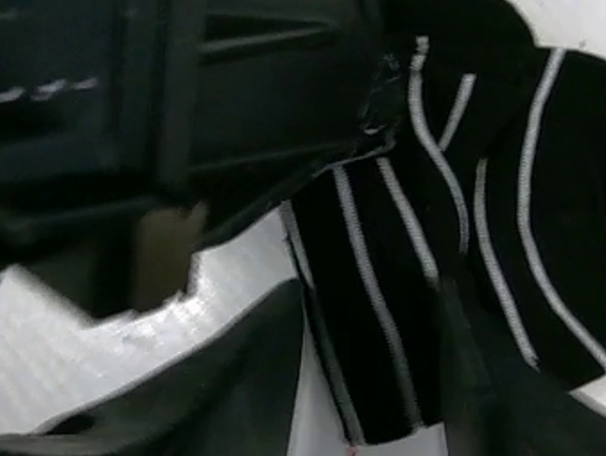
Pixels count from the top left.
How far am I from the fabric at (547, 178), measured at the fingertips? About 4.6 cm.
